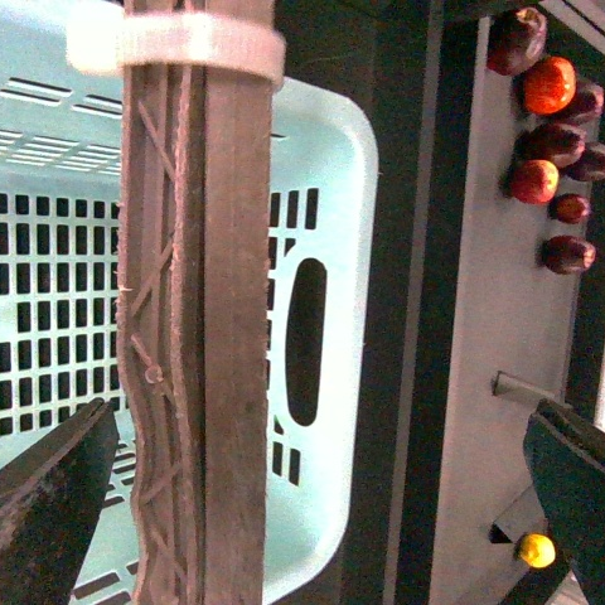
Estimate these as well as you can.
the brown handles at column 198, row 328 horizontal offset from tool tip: left by 0.9 inches
